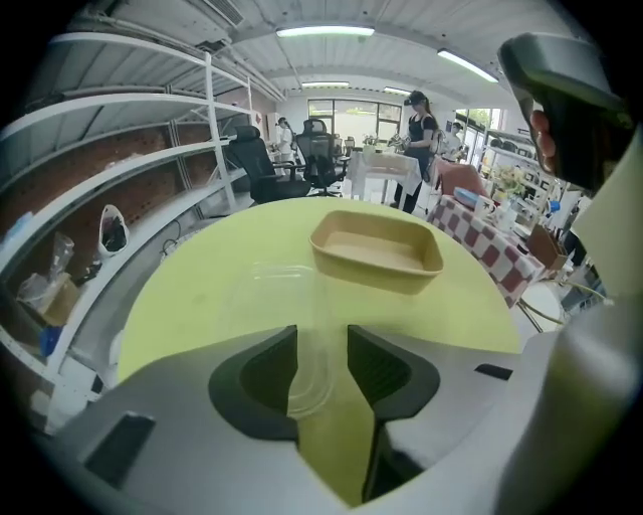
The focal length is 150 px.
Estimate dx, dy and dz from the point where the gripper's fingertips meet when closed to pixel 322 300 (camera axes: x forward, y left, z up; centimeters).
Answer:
(7.3, 0.8, -0.3)

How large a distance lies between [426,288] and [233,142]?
1.760 meters

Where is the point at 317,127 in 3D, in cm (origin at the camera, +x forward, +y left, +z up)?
(146.5, 4.9, 148.4)

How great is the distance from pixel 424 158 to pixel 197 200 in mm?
2370

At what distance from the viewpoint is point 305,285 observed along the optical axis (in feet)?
0.659

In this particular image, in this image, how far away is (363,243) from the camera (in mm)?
254

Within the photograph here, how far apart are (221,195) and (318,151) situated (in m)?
1.714

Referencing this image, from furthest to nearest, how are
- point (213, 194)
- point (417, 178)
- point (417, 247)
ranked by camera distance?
point (213, 194)
point (417, 178)
point (417, 247)

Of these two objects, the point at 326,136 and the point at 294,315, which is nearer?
the point at 294,315

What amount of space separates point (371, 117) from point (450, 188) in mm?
5543

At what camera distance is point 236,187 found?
8.104 feet

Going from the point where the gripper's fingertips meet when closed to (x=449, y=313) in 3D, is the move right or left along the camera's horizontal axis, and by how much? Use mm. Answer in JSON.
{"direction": "right", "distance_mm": 156}

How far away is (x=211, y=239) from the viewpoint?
0.283 m

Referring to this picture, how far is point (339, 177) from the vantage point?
2052 mm

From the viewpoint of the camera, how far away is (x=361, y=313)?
16.7cm

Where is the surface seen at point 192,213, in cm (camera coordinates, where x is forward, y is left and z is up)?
(158.2, 168.0, 52.9)

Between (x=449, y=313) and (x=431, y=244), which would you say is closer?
(x=449, y=313)

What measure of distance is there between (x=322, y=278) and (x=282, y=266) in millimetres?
65

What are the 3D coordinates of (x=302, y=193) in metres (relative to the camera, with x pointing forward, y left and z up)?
(1.476, 0.196, 0.620)

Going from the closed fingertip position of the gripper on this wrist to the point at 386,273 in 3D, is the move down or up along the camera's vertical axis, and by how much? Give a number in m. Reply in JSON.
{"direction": "up", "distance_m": 0.033}

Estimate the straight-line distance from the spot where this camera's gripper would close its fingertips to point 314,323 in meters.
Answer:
0.058

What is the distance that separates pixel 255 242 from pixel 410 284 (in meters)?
0.261

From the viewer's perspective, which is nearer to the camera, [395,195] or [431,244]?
[431,244]

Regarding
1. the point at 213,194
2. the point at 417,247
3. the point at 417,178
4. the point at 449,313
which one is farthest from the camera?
the point at 213,194

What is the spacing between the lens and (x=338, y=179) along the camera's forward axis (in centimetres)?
206.0

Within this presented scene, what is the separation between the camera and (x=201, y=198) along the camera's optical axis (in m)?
1.123

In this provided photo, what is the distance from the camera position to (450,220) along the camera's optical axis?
2.230 feet
